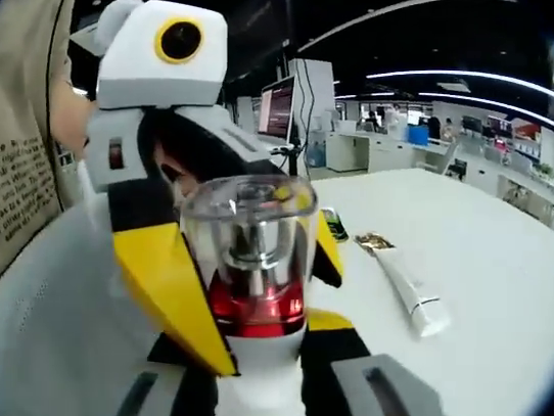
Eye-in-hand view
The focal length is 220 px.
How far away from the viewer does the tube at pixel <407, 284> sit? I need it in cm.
23.0 centimetres.
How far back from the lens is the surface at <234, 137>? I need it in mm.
117 millimetres.
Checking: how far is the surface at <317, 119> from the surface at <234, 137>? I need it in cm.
441.9 centimetres.
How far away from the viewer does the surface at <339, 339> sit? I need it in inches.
3.0 inches.
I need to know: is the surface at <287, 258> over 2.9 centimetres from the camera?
Yep.
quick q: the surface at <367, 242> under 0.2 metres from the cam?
Nope.
